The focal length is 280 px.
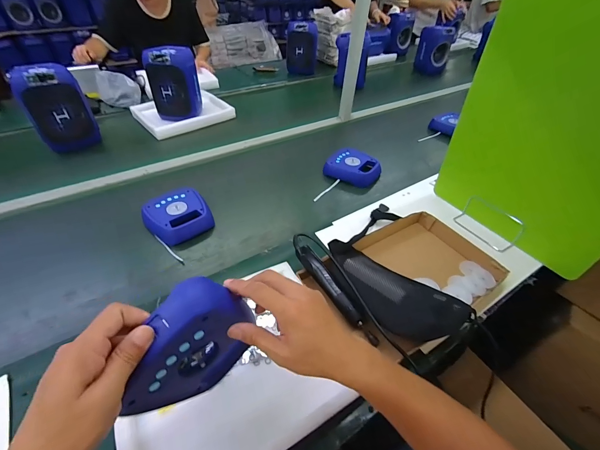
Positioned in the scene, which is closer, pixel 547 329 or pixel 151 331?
pixel 151 331

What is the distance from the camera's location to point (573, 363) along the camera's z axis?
35.99 inches

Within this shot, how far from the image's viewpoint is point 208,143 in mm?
1404

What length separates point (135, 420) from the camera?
16.34 inches

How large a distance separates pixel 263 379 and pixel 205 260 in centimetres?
32.8

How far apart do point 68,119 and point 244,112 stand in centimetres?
73.0

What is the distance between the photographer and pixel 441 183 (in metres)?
0.85

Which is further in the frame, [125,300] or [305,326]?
[125,300]

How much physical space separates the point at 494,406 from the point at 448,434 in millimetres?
775

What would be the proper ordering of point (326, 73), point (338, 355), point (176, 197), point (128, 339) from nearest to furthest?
point (128, 339) < point (338, 355) < point (176, 197) < point (326, 73)

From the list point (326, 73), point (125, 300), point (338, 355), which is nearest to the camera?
point (338, 355)

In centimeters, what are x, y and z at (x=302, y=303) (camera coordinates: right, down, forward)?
(0.3, 9.2, 33.0)

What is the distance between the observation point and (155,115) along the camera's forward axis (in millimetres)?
1150

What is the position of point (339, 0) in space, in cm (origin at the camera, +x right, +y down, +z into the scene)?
(22.3, -125.8, 159.2)

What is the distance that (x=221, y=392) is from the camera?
1.503 ft

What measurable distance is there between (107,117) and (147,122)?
242 mm

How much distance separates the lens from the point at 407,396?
323 millimetres

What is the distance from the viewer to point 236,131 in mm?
1467

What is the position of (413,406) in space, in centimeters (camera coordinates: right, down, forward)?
(12.7, 20.4, 31.8)

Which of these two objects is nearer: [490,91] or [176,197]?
[490,91]

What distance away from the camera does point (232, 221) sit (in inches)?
30.83

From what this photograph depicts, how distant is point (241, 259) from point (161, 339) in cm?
41.2

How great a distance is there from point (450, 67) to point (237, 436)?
2.58 meters
